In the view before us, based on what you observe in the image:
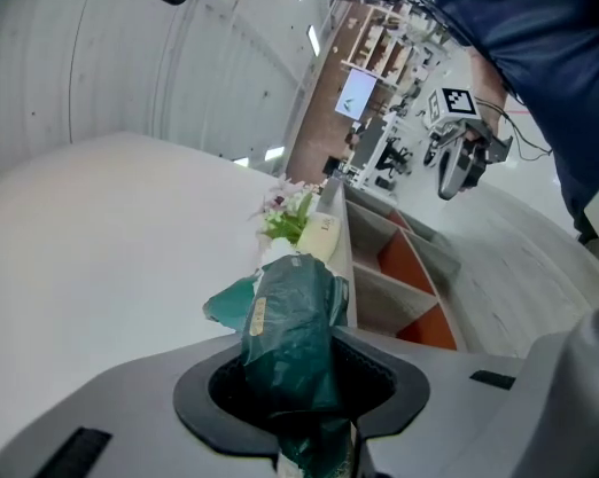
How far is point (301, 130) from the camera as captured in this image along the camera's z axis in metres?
4.39

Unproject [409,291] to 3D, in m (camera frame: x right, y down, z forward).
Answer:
(0.202, 0.096, 0.281)

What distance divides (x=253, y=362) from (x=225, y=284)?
0.25 metres

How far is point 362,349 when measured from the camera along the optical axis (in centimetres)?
8.0

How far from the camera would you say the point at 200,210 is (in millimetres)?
441

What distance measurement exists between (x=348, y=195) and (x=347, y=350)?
29.39 inches

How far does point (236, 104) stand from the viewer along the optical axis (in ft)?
6.67

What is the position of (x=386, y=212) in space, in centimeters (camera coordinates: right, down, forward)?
(41.0, -12.6, 76.9)

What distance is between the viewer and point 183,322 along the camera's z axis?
21.7 centimetres

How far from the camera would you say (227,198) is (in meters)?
0.54

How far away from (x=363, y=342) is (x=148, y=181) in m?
0.70

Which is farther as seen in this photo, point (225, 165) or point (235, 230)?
point (225, 165)

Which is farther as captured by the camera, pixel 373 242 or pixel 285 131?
pixel 285 131

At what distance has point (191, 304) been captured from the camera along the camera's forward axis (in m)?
0.24

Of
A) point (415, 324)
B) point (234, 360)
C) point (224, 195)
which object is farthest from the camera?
point (224, 195)

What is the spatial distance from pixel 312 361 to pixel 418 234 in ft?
3.06

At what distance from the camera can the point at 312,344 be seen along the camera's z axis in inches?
3.31

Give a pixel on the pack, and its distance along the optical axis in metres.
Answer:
(290,330), 0.088 metres
